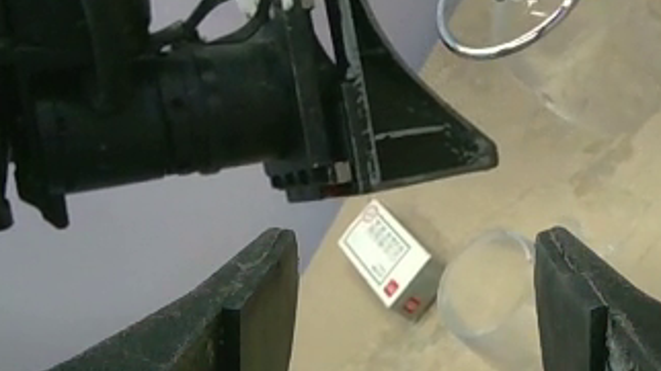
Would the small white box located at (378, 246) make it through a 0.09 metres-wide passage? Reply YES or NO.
YES.
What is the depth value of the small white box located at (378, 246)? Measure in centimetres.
About 70.1 centimetres.
